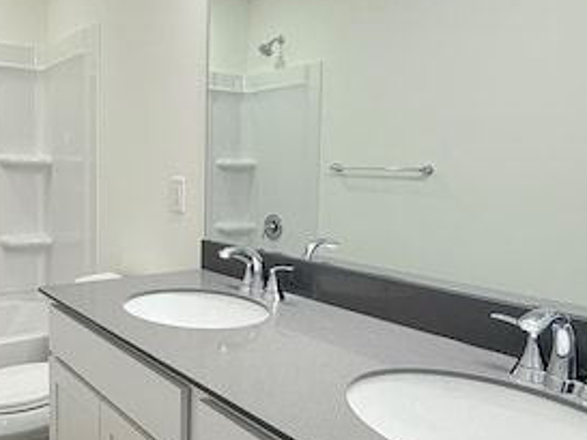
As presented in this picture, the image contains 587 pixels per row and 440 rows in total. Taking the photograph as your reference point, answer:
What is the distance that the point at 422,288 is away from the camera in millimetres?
1228

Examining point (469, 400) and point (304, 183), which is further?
point (304, 183)

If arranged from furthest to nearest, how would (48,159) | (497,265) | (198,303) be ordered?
(48,159) > (198,303) > (497,265)

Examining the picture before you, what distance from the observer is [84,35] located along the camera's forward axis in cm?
248

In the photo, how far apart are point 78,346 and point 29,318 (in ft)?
5.99

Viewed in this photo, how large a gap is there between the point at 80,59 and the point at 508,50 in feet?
6.68

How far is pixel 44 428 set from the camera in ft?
5.85

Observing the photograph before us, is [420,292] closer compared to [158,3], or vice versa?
[420,292]

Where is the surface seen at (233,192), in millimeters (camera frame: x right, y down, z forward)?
(-209, -91, 1789)

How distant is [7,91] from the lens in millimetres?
2865

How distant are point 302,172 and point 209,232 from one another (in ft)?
1.45

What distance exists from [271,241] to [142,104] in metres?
0.87

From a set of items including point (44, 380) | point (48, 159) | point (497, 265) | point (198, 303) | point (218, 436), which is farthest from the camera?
point (48, 159)

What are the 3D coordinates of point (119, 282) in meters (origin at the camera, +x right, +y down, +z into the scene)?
(-0.51, 0.18, 1.55)

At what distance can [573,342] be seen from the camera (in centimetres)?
94

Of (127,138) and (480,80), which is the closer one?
(480,80)

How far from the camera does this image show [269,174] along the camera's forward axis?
66.1 inches

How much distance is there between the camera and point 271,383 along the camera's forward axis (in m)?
0.91

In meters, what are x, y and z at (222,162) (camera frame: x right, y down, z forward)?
(-0.25, -0.19, 1.81)

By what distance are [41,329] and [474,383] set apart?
242 centimetres

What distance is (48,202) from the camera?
2981 millimetres

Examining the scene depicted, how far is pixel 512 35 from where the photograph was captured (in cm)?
112

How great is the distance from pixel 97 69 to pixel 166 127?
26.4 inches
